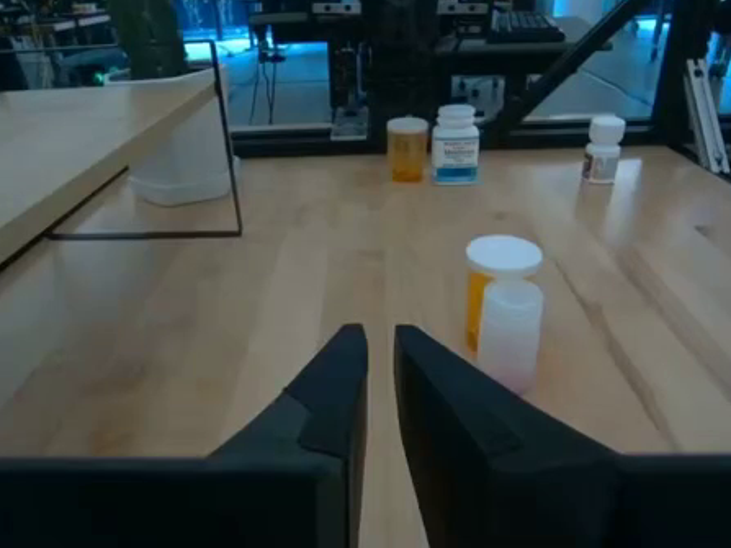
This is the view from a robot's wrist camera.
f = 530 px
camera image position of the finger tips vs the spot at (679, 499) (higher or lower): higher
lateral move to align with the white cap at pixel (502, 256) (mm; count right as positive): +91
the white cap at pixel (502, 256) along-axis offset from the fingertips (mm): 201
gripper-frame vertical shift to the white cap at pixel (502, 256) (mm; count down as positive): +50
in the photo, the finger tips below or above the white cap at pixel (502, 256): below
